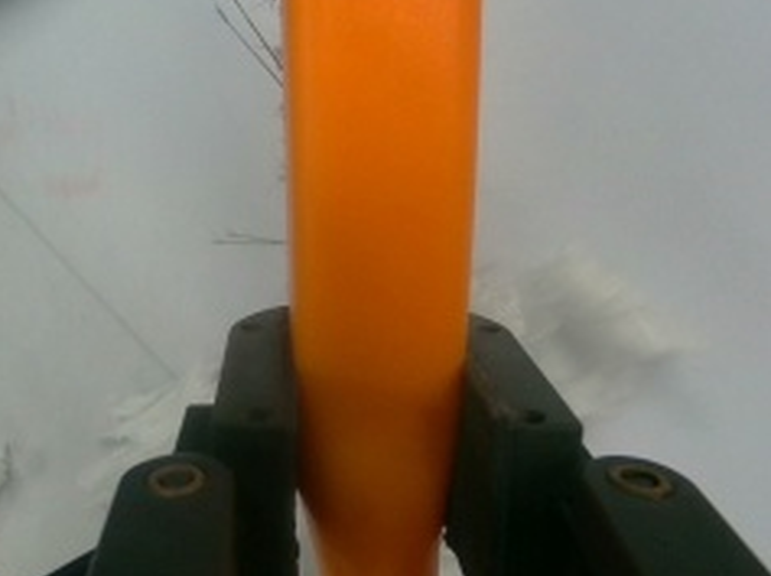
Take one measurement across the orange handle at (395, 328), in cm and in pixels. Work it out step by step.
True span ≈ 2.1 cm
Endpoints: (294, 328), (463, 328)
Span in pixels = 463 − 294 = 169 px
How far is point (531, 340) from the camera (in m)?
0.190
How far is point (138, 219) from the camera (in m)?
0.228
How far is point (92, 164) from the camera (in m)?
0.236
